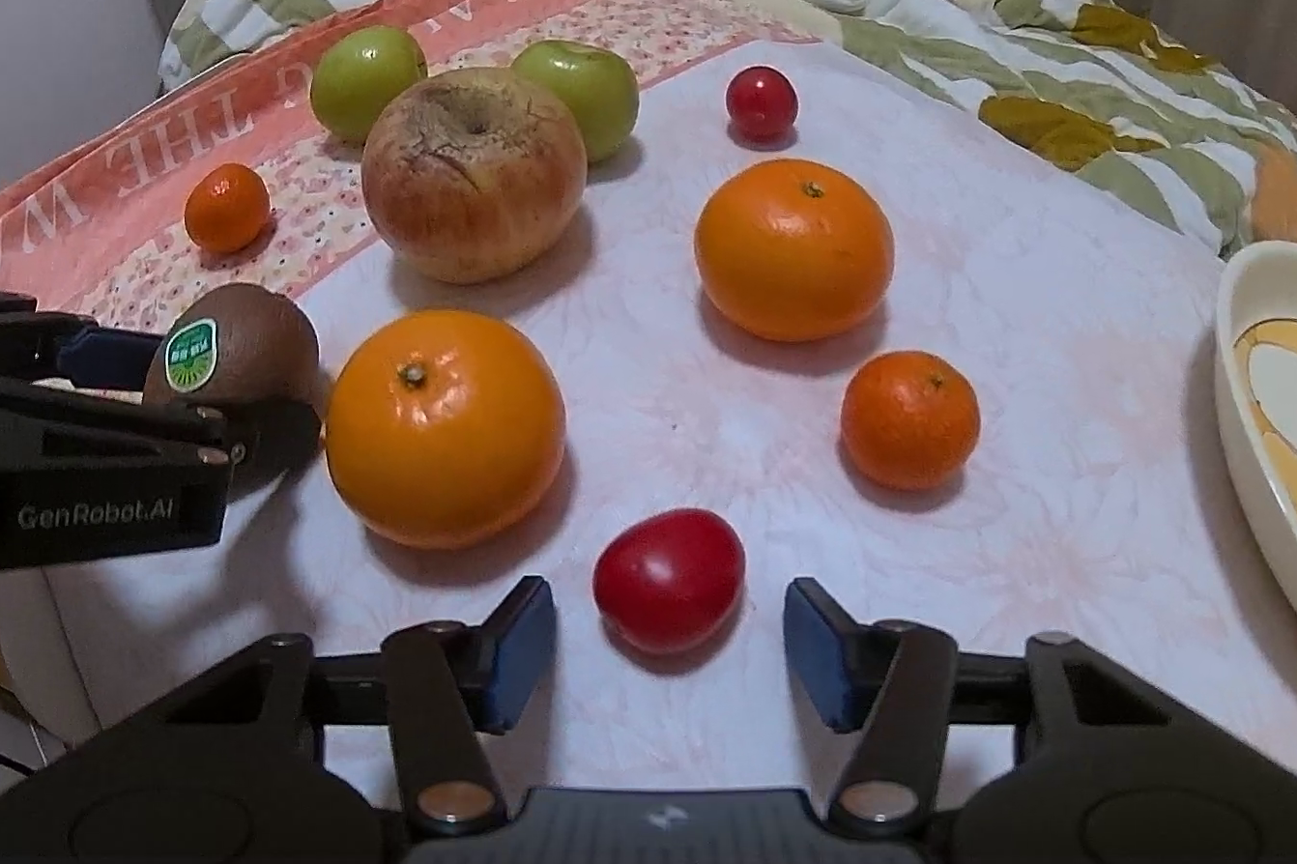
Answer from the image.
- Is the brownish apple or the small red tomato at (669, 580) bigger in real life?
- the brownish apple
- To reach the small red tomato at (669, 580) in this image, which way should the brownish apple go vertically?
- down
